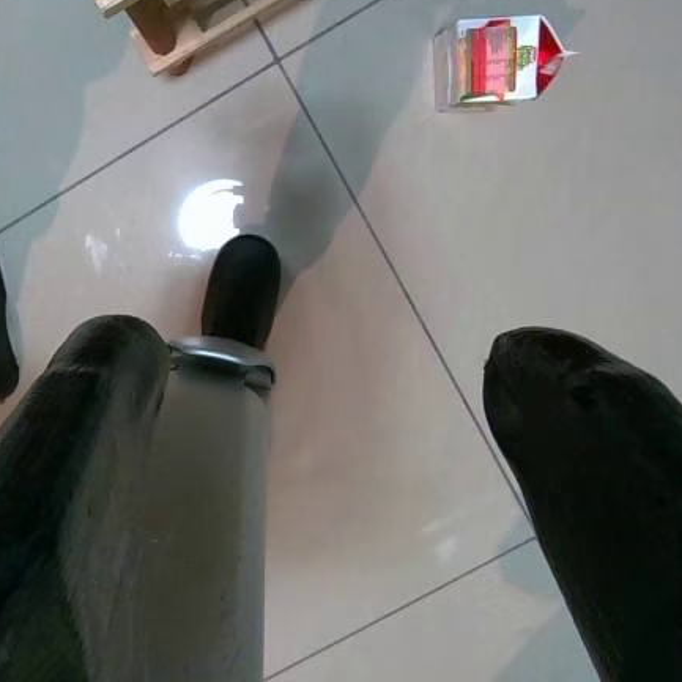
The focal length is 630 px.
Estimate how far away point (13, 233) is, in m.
0.623
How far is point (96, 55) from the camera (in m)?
0.587
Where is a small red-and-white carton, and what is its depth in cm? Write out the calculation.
Pixel: (493, 60)
Opposite edges: (435, 66), (570, 56)
Size in pixels = √((570 − 435)² + (66 − 56)²) = 135 px
Physical size ≈ 11.4 cm
Depth = focal length × physical size ÷ size in pixels = 630 × 11.4 ÷ 135 = 53.2 cm
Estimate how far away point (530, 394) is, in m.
0.087
